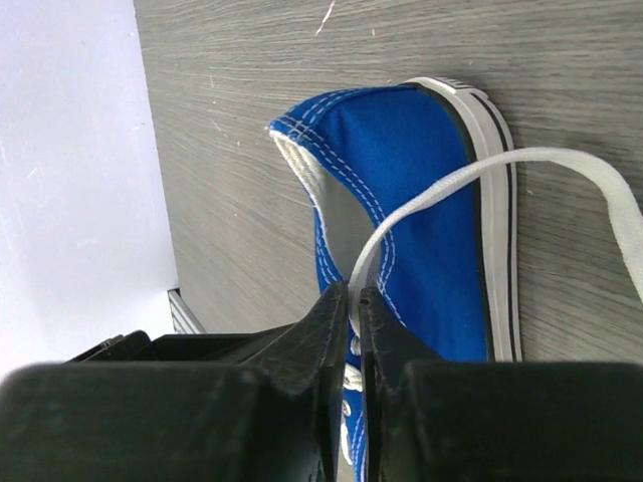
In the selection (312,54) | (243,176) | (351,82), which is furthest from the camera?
(243,176)

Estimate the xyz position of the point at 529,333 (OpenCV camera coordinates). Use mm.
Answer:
(83, 37, 166)

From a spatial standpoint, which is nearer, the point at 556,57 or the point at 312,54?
the point at 556,57

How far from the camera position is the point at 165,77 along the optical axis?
1.656 ft

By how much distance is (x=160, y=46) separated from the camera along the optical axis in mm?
496

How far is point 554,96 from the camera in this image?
137 millimetres

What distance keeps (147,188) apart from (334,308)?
2.146 ft

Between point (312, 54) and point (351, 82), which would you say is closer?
point (351, 82)

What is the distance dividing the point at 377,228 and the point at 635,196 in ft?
0.271

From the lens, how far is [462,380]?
0.033 meters

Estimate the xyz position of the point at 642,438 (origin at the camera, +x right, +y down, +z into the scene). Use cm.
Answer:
(2.3, 1.4, 2.9)

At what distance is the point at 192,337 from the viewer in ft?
0.681

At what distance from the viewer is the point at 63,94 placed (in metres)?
0.604

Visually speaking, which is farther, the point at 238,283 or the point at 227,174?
the point at 238,283

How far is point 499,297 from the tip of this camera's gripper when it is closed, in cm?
5.4

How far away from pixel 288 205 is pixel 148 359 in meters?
0.150

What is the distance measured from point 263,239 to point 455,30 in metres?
0.246

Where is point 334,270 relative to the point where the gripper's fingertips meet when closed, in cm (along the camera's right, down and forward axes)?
(-0.6, -0.6, 2.1)

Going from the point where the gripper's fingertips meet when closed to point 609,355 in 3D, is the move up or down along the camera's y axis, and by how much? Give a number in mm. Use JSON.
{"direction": "down", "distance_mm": 22}

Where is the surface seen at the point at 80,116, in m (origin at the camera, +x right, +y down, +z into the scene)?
(-0.327, -0.170, 0.622)

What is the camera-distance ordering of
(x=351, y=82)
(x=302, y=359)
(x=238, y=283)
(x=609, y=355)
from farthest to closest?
(x=238, y=283), (x=351, y=82), (x=609, y=355), (x=302, y=359)

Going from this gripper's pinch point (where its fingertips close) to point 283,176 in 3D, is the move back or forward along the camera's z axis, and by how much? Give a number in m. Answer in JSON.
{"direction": "forward", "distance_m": 0.167}

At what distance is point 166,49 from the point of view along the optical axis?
480 mm

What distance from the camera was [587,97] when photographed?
129 millimetres

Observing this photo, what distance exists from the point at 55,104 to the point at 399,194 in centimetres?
61.4

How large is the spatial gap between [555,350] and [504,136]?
8.3 centimetres

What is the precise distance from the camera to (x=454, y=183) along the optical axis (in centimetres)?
13.7
